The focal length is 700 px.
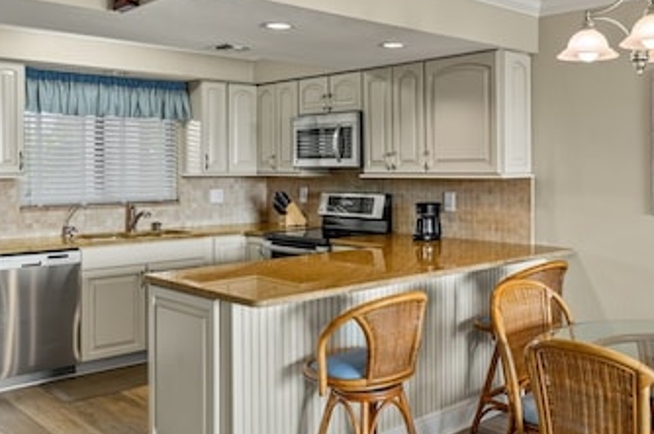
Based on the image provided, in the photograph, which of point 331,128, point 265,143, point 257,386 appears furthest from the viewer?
point 265,143

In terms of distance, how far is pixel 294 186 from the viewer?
6249 mm

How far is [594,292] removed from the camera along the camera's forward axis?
398 centimetres

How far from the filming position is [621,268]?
3833 mm

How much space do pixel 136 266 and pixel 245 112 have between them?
1.69 m

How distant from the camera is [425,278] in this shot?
3.50 metres

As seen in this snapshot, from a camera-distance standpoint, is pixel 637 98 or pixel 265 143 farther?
pixel 265 143

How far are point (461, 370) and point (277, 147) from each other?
2802 mm

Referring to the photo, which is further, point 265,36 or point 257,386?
point 265,36

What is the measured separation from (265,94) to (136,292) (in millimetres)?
1980

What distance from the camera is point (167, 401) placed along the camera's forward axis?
328cm

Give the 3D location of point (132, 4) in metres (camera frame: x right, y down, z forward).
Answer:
(-0.81, -0.90, 3.01)

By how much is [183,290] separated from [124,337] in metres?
2.29

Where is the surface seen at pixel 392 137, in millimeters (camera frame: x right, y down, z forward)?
(454, -544, 4740)

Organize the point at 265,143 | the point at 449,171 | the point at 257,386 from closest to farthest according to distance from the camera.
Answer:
the point at 257,386 → the point at 449,171 → the point at 265,143

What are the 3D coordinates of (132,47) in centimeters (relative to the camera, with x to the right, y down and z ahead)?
(-141, -125, 529)

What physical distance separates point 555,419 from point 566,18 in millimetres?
2761

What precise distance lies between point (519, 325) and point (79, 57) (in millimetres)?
3615

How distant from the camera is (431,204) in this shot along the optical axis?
15.7ft

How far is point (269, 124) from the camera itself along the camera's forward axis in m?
6.03

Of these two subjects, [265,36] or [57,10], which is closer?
[57,10]

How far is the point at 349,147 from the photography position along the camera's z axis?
504cm

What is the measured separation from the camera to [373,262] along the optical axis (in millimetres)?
3651
